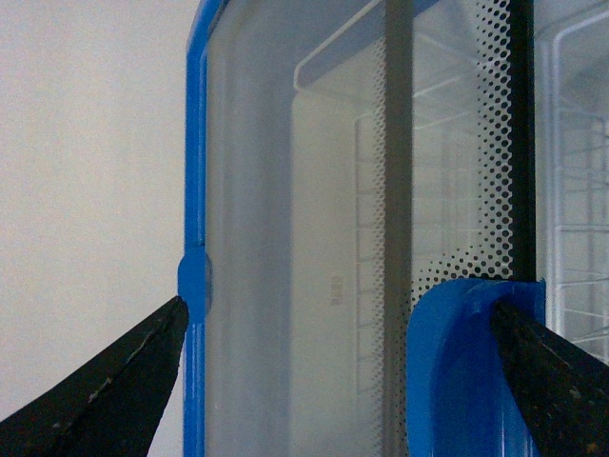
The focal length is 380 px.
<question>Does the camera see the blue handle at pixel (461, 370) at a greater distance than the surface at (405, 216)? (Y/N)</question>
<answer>N</answer>
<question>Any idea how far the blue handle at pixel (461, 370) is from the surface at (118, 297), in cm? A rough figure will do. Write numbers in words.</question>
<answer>forty-one centimetres</answer>
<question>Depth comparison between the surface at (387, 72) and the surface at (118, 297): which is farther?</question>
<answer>the surface at (118, 297)</answer>
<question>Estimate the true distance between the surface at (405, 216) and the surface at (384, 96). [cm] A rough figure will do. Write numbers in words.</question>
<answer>five centimetres</answer>
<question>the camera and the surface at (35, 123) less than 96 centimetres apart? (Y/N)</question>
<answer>Y</answer>
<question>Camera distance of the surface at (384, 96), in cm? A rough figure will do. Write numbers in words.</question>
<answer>fifteen centimetres</answer>
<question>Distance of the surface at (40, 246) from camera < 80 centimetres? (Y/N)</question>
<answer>Y</answer>
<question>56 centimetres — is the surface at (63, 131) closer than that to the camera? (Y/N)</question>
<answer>Y</answer>
